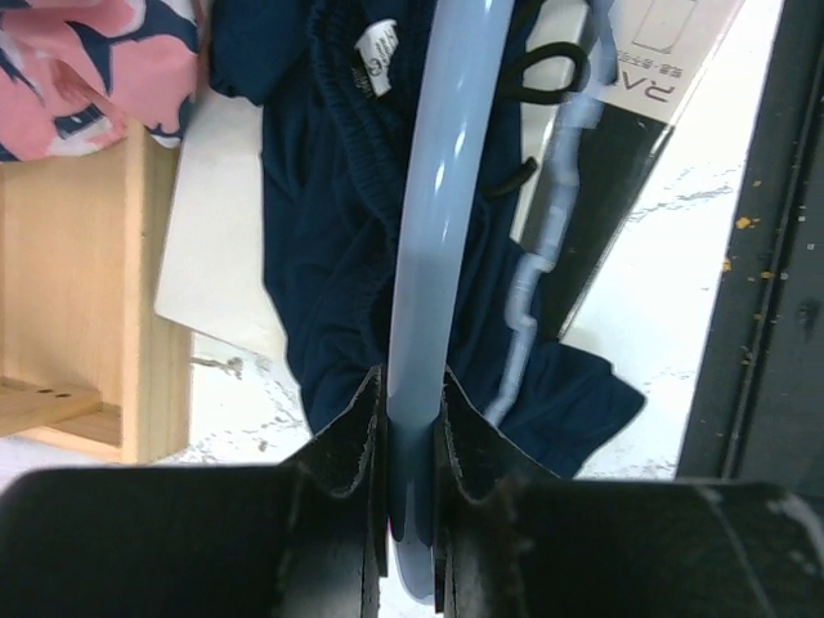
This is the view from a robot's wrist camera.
### Along the approach axis only, how far from the fingertips to the pink patterned garment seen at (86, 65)? Answer in mm. A rough figure will do. Tell me briefly.
About 213 mm.

### Left of the end effector or right of it, where's the pink patterned garment? Tell me briefly.
Left for the pink patterned garment.

